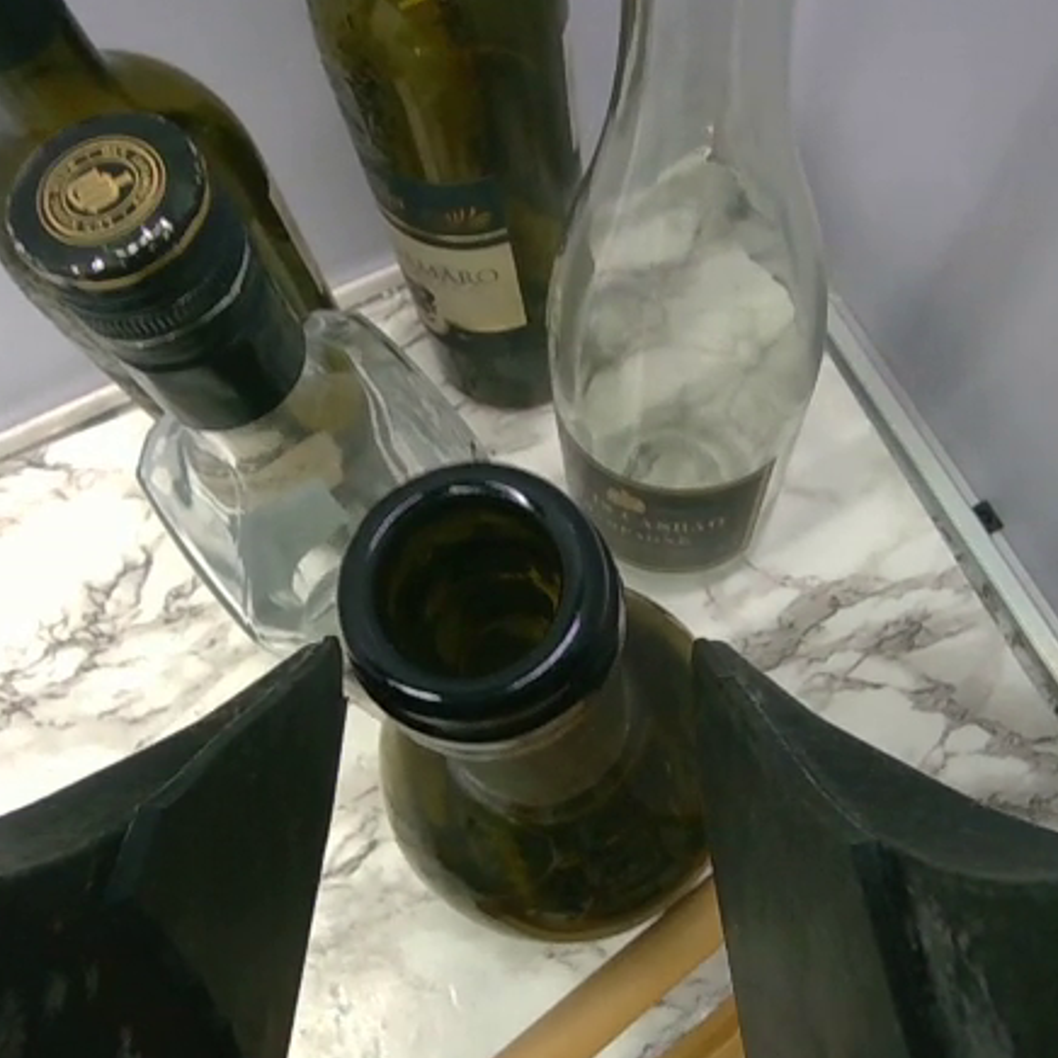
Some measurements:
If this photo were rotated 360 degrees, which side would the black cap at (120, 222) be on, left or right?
Left.
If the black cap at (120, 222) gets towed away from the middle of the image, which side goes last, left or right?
Right.
